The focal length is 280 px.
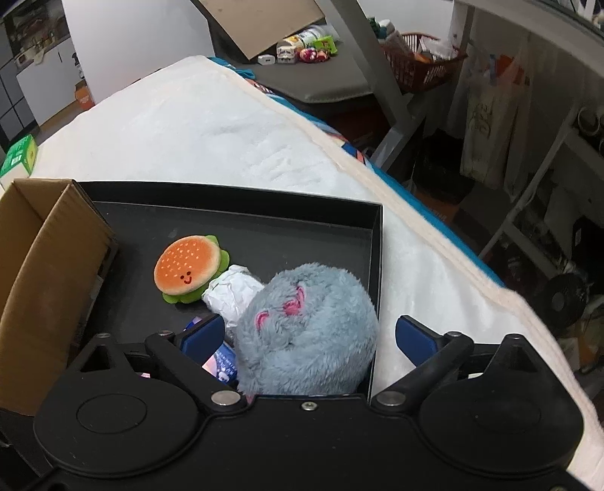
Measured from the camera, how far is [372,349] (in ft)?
0.47

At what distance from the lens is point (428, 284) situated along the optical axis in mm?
211

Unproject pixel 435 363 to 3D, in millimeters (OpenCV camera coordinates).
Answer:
(36, 32, 69)

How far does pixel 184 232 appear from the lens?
253mm

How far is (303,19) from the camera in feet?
2.03

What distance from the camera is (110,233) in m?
0.22

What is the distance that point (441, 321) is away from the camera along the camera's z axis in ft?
0.63

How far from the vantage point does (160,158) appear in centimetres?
32.7

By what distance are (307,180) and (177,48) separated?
156.0 cm

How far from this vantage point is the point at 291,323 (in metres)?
0.14

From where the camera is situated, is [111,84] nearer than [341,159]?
No

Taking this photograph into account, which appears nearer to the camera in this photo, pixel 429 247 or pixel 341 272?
pixel 341 272

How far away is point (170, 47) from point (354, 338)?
172.3 cm

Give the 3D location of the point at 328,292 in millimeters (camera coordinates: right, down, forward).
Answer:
(11, 24, 150)

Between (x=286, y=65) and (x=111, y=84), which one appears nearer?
(x=286, y=65)

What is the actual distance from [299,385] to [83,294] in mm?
196

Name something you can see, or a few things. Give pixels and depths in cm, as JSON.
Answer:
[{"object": "plush", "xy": [309, 332], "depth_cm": 13.8}, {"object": "burger toy", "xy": [188, 270], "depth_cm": 19.6}, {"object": "tray", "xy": [241, 226], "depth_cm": 25.3}]

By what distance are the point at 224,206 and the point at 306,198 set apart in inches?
3.21
